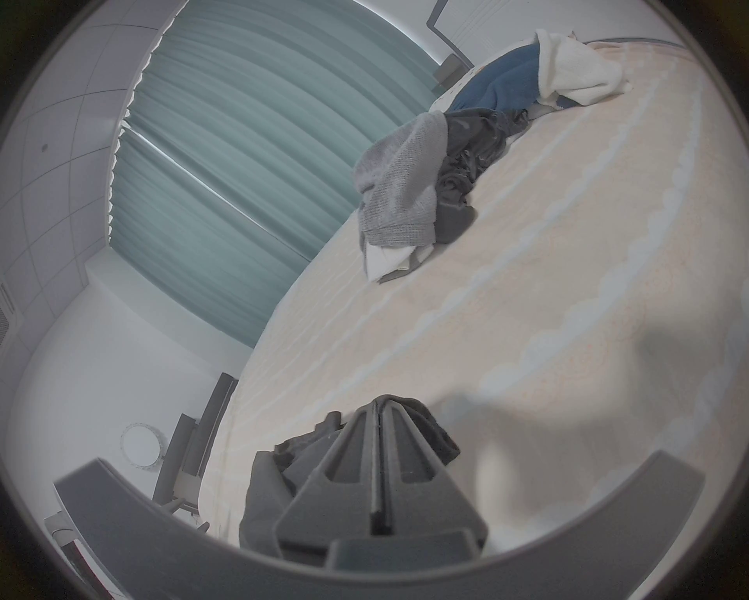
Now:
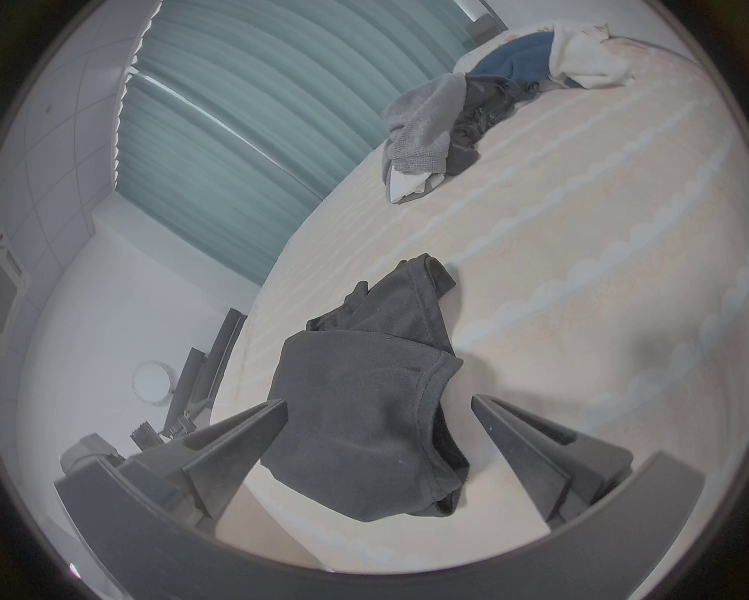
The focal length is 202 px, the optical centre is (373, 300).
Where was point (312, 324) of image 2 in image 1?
[280, 449]
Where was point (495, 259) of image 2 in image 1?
[533, 416]
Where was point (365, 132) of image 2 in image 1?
[345, 190]
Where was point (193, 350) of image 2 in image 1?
[183, 417]
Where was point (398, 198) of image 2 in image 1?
[377, 278]
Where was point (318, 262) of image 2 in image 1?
[297, 346]
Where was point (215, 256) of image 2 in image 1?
[206, 319]
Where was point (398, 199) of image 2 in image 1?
[377, 278]
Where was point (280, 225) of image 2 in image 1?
[269, 287]
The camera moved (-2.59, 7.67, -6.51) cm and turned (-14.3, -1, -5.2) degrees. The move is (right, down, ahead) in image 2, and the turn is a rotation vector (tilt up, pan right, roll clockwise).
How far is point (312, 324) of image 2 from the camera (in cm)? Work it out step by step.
In image 1: (280, 449)
Lens distortion: too large to triangulate
Estimated depth: about 29.5 cm
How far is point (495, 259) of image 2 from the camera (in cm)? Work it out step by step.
In image 1: (533, 416)
Lens distortion: too large to triangulate
Estimated depth: about 15.1 cm
